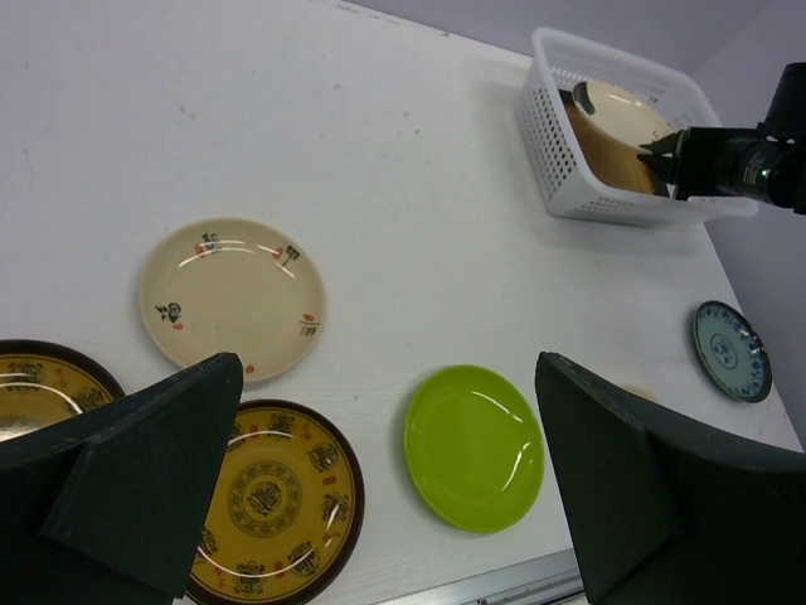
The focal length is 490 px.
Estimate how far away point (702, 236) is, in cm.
78.4
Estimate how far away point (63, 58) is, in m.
0.444
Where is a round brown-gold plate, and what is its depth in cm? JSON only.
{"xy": [272, 498], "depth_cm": 37.1}
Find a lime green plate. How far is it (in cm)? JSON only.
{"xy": [477, 444], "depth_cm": 46.1}
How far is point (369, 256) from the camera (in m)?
0.499
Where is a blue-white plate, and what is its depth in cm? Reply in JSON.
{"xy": [732, 349], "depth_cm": 69.5}
